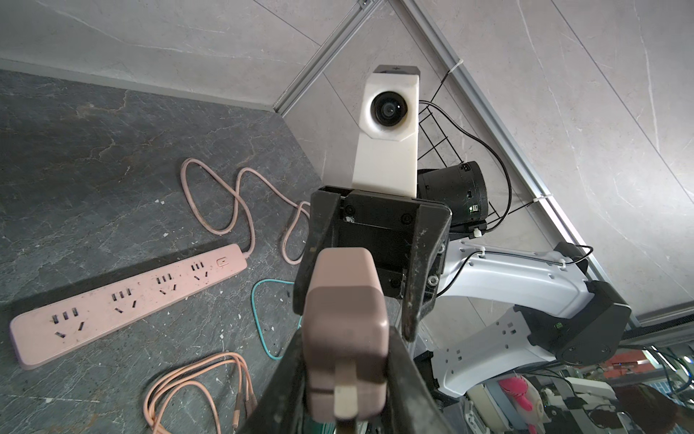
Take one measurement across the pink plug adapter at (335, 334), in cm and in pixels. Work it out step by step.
Physical size ~ 2.4 cm
Endpoints: (301, 335), (389, 333)
Size in the image = sqrt((389 - 301)**2 + (335 - 333)**2) = 88 px
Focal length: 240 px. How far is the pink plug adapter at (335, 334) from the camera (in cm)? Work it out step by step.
Depth = focal length * physical size / size in the image = 240 * 2.4 / 88 = 6.5 cm
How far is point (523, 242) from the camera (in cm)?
66.3
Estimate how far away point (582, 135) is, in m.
0.56
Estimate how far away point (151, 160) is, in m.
0.39
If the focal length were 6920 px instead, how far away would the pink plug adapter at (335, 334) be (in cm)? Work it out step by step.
Depth = focal length * physical size / size in the image = 6920 * 2.4 / 88 = 188.7 cm
